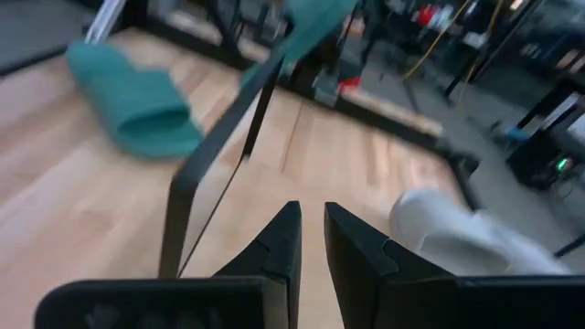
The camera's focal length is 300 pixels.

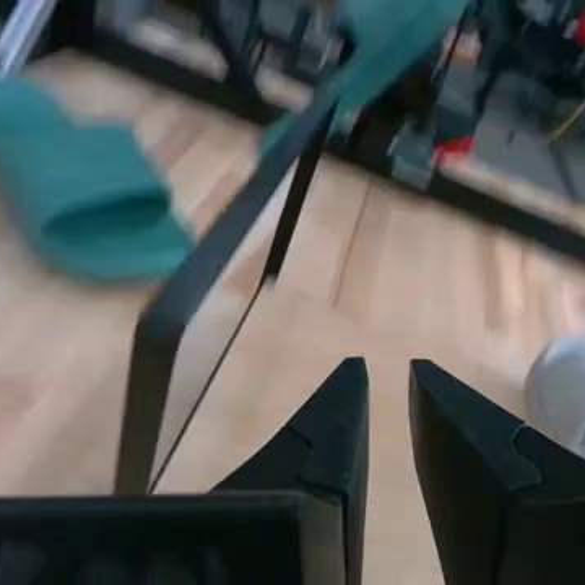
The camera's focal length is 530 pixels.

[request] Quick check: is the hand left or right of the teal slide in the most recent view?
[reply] Right
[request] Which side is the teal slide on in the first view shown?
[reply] Left
